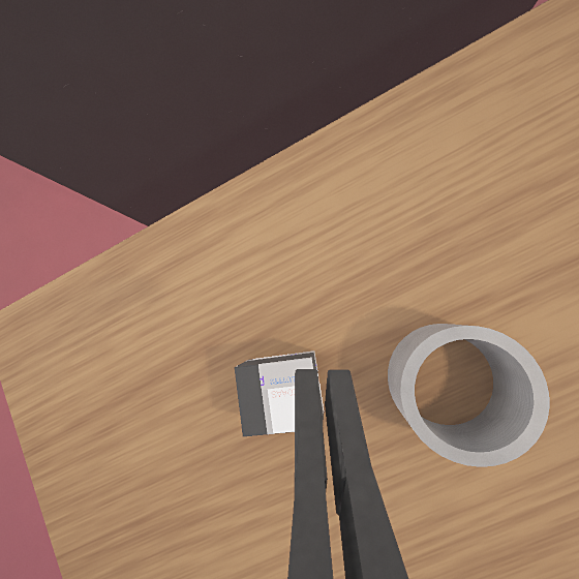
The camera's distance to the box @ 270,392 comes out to 221mm.
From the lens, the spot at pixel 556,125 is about 247mm away.
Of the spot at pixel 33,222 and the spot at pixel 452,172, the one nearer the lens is the spot at pixel 452,172.
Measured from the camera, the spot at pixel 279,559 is 249mm away.
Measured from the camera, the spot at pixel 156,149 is 596mm away.
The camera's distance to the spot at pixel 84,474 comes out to 283mm.
